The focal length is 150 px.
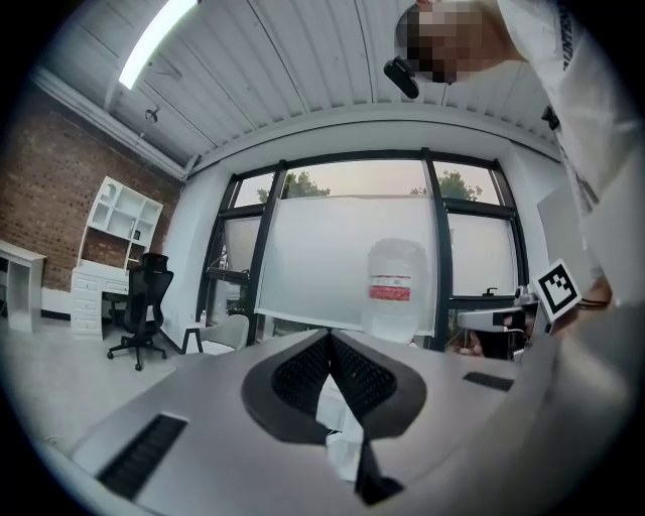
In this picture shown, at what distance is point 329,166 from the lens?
164.5cm

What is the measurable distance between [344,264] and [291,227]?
68.2 cm

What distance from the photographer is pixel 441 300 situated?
3.134ft

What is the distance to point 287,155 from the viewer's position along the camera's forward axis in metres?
1.671

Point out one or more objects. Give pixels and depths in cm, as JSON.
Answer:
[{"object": "bottle", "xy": [390, 290], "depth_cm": 57.8}]

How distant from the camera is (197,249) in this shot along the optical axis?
62.77 inches

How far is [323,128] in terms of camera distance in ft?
4.344

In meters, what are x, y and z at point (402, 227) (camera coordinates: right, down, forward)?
(0.661, -0.249, 1.233)

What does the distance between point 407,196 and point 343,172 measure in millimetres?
739

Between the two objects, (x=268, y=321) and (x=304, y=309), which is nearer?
(x=304, y=309)

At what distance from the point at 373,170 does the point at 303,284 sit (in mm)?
1376

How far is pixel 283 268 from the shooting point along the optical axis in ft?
4.812

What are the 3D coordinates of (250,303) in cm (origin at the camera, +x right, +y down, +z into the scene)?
(-76.0, 48.1, 139.4)

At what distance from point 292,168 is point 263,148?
1.504ft

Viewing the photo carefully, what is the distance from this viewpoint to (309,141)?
1.475 metres

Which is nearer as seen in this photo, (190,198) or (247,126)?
(247,126)

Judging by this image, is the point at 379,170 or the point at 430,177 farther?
the point at 379,170

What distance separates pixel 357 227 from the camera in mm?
1351
